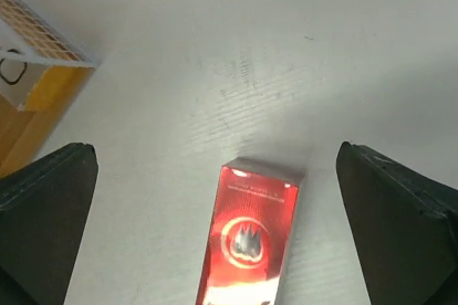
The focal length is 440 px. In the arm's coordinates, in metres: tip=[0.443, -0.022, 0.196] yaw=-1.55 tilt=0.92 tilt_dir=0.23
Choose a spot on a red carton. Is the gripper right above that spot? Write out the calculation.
Red carton: at (253, 213)
Going straight down, the gripper lands at: (277, 120)
Error right in the picture ≈ -0.011 m
Error up in the picture ≈ -0.063 m
Picture right, in the arm's axes = (cos(yaw), sin(yaw)) = (cos(-1.55), sin(-1.55)) = (0.021, -1.000)
Picture up, in the arm's axes = (-sin(yaw), cos(yaw)) = (1.000, 0.021)
Move = error right × picture right + error up × picture up = -0.011 × (0.021, -1.000) + (-0.063) × (1.000, 0.021) = (-0.063, 0.010) m
Target = tip + move = (0.443, -0.022) + (-0.063, 0.010) = (0.380, -0.012) m
Length of the move = √((-0.063)² + 0.010²) = 0.064 m
Lined up (within 0.02 m)? 0.064 ≥ 0.02, so no
